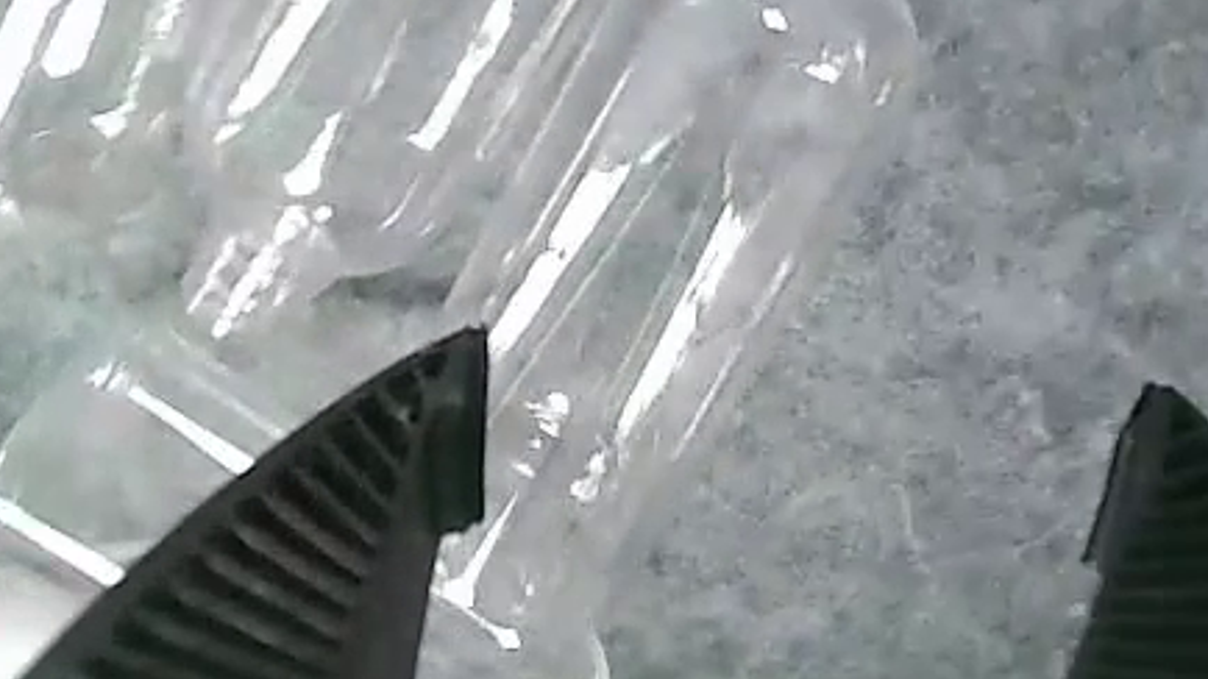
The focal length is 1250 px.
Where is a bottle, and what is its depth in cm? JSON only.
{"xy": [649, 249], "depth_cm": 18.9}
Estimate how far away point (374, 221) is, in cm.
19.4
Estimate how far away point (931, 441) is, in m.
0.189
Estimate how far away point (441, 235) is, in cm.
19.3
